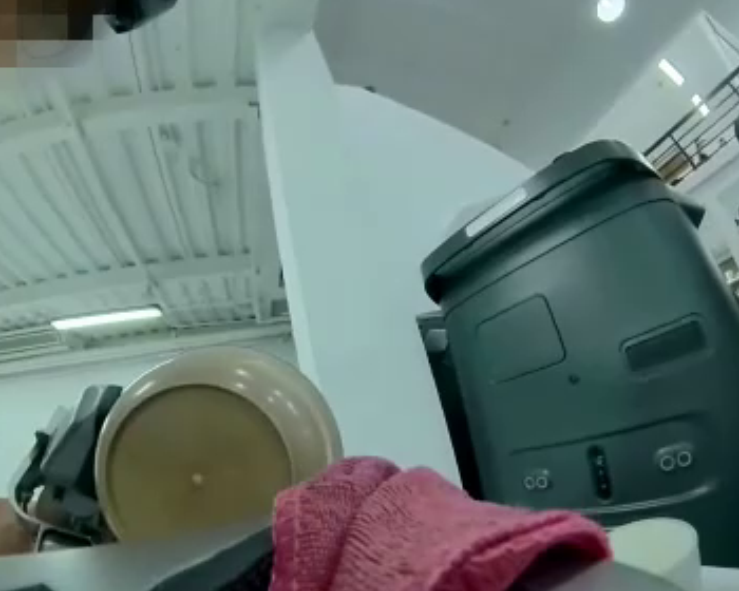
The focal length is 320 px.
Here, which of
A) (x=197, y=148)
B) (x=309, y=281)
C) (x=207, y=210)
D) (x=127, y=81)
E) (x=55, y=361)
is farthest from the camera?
(x=55, y=361)

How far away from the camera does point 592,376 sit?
0.427m

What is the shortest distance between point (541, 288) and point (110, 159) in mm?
2513

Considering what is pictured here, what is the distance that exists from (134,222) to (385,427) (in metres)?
2.738

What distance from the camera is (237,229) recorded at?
2.724 metres

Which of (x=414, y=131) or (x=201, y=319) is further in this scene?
(x=201, y=319)

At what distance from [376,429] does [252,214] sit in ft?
8.068

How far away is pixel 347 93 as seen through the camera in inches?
98.14

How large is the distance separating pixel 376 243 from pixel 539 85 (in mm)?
4916

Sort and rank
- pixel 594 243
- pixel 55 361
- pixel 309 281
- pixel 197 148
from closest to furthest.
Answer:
pixel 594 243, pixel 309 281, pixel 197 148, pixel 55 361

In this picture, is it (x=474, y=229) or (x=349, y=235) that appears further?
(x=349, y=235)

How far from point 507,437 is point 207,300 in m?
3.538

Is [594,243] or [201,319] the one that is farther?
[201,319]

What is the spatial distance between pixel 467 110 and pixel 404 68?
1209 mm

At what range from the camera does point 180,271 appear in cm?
279.9

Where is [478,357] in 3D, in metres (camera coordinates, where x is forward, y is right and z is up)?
(0.612, 0.218, -0.120)

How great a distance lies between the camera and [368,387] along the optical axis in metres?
0.582

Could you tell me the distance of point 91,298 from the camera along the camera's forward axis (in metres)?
2.633

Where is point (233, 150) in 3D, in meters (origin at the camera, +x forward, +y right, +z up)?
(2.046, -0.920, 1.023)

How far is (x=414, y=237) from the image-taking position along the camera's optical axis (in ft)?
6.333

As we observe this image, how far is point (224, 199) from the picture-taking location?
2.398m

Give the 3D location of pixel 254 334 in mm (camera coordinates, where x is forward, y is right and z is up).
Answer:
(3780, -1428, -466)

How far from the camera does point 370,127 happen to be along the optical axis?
2334 mm
